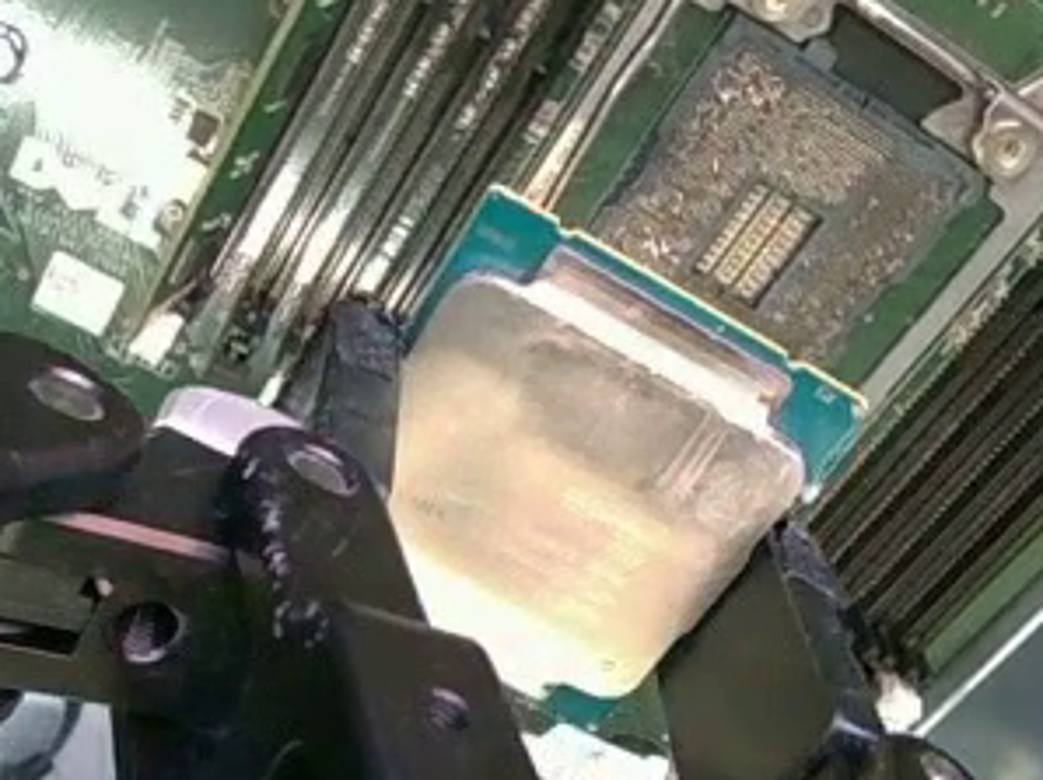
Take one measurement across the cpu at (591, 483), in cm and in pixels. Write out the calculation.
True size ~ 4.1 cm
Edges: (401, 376), (739, 567)
Size in pixels = sqrt((739 - 401)**2 + (567 - 376)**2) = 388 px
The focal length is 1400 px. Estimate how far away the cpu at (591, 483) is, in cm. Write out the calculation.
Distance from the camera = focal length * true size / size in pixels = 1400 * 4.1 / 388 = 14.8 cm
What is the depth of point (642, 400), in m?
0.14
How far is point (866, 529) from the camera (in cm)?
26.6
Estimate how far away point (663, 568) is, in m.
0.15
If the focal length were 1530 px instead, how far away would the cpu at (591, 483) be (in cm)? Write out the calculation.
Distance from the camera = focal length * true size / size in pixels = 1530 * 4.1 / 388 = 16.2 cm
